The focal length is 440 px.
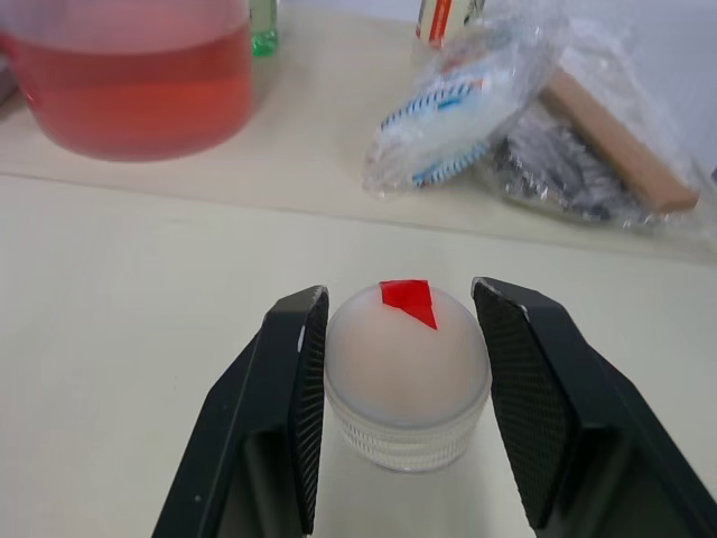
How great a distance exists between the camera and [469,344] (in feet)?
0.291

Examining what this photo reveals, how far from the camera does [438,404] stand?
0.081m

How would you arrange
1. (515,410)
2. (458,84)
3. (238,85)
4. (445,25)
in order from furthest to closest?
1. (445,25)
2. (238,85)
3. (458,84)
4. (515,410)

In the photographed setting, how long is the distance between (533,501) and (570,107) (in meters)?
0.332

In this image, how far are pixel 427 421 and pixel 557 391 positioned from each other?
0.087 ft

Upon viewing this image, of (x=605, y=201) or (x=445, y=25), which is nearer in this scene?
(x=605, y=201)

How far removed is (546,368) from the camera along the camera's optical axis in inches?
2.50

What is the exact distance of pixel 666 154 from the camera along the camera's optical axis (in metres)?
0.332

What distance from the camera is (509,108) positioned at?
0.247 m

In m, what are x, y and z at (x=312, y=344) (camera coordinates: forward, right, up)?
(0.077, -0.008, -0.014)

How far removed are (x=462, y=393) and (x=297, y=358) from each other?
0.111 feet

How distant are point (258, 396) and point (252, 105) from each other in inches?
13.57

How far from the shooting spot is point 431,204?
300mm

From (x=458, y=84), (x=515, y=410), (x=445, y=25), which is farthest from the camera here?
(x=445, y=25)

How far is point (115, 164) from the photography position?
29.5 cm

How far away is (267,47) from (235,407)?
1.434ft

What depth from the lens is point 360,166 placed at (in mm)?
320

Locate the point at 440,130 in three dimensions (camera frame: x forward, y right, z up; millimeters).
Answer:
(267, 50, 82)

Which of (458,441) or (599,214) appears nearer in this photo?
(458,441)

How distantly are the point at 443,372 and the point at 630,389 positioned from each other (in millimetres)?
32

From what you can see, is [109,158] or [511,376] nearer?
[511,376]

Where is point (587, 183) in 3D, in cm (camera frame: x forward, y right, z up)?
(29.9, 15.7, 5.6)

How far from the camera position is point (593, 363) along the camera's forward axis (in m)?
0.063
